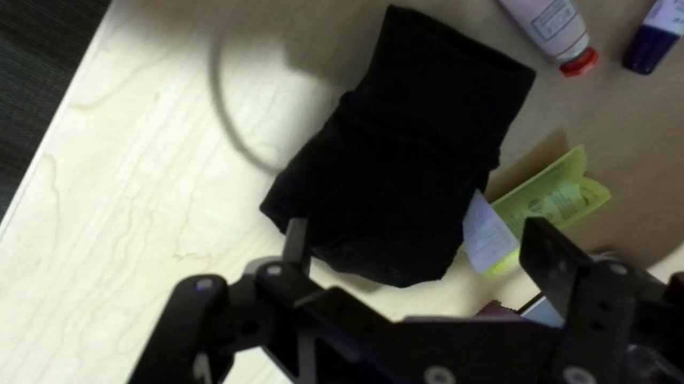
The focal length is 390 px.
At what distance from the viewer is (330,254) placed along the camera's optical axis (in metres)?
0.199

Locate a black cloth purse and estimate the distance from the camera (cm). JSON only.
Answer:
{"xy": [401, 160], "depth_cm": 17.7}

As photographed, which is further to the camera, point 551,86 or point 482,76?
point 551,86

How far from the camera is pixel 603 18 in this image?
0.641 feet

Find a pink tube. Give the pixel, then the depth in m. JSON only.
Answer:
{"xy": [551, 27], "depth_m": 0.176}

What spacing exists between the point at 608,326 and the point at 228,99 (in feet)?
0.552

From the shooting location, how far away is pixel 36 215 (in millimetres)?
202

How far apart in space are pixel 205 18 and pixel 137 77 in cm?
4.1

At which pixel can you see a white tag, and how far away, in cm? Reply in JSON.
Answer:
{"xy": [487, 231], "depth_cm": 18.3}

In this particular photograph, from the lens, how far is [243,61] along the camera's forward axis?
0.583ft

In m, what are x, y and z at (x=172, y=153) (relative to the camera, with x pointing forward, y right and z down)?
(0.197, -0.086, -0.020)

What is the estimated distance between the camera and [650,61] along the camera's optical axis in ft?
0.625

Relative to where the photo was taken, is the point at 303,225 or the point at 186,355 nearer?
the point at 186,355

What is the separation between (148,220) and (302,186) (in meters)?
0.098

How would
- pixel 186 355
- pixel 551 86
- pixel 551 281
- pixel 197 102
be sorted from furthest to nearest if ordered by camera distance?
pixel 551 86
pixel 197 102
pixel 551 281
pixel 186 355

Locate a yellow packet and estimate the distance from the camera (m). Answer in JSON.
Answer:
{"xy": [555, 197], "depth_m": 0.236}

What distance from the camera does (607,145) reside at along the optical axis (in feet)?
0.793

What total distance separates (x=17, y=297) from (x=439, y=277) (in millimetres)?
244

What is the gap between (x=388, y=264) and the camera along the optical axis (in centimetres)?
20.6

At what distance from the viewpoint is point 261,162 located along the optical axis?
8.20 inches

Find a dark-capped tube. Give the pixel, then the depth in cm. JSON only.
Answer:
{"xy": [660, 31], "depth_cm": 18.5}

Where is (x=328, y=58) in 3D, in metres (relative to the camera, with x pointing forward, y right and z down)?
(0.184, -0.007, -0.063)
